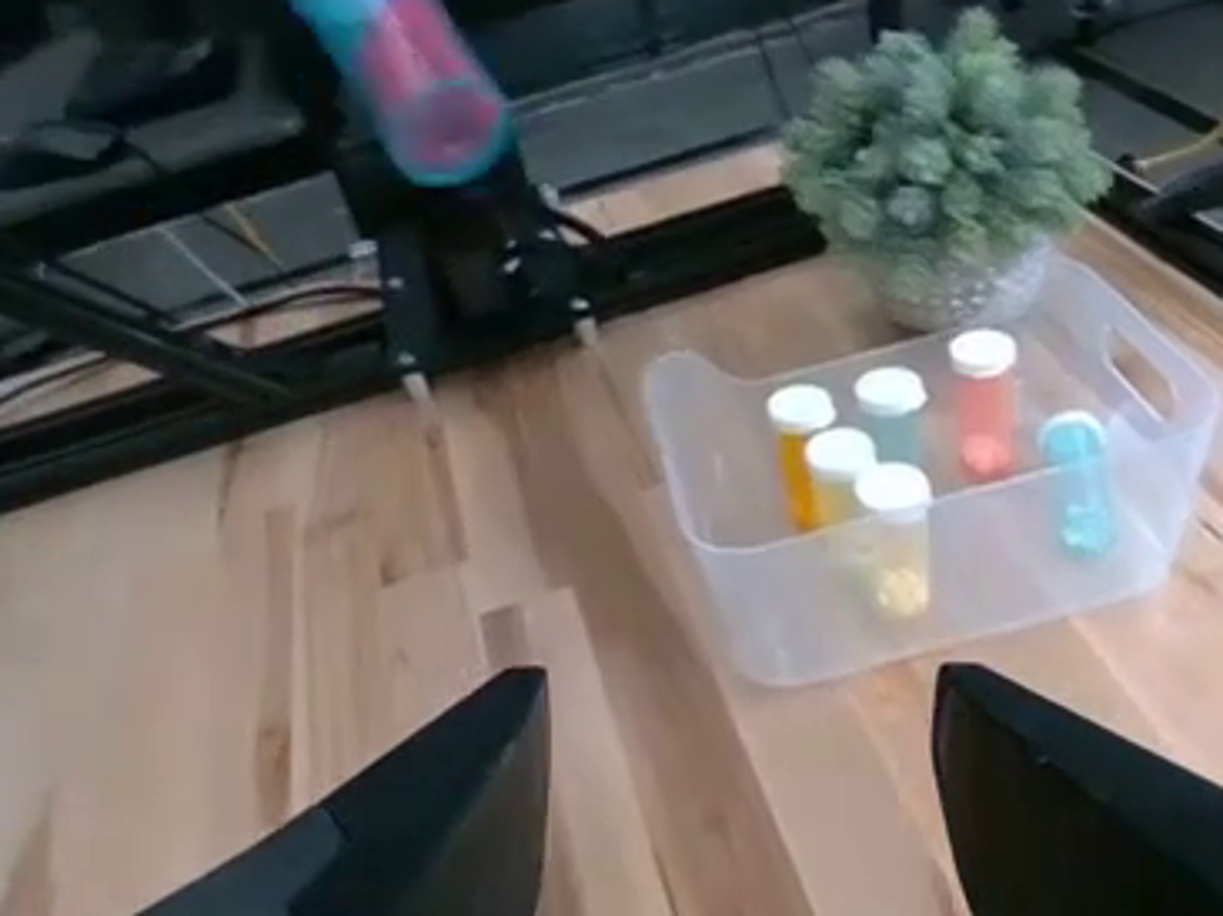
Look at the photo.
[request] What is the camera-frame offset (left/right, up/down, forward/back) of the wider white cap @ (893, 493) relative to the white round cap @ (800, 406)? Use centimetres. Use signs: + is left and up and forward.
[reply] [-2.8, -3.7, -5.0]
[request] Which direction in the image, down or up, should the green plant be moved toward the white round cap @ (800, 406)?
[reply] down
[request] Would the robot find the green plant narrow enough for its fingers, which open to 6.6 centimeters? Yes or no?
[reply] no
